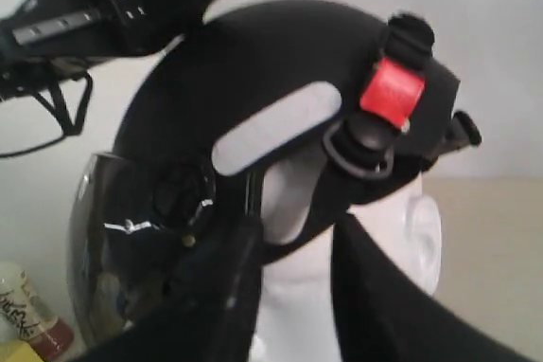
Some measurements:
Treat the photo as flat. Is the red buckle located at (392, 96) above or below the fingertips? above
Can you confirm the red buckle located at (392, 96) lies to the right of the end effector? yes
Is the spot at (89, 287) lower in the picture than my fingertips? yes
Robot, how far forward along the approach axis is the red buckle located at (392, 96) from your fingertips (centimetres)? 8.8 cm
